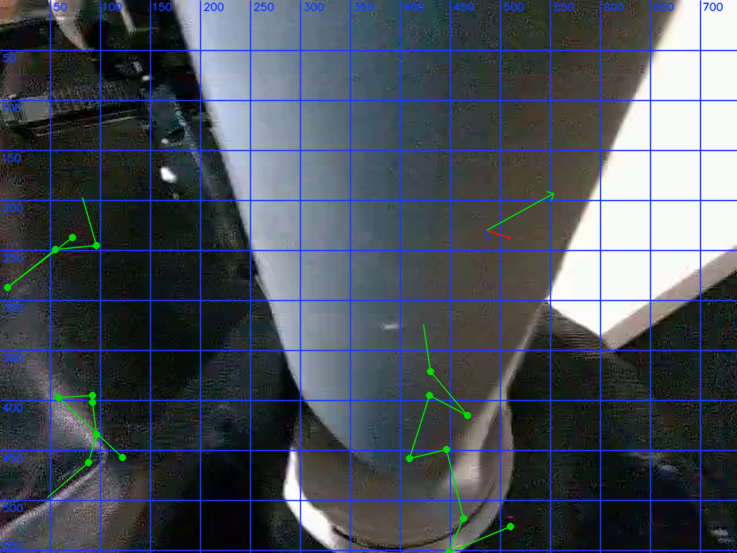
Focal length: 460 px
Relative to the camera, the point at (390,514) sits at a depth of 9.4cm.
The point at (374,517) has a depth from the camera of 9.4cm.
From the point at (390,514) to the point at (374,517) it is 0.4cm.
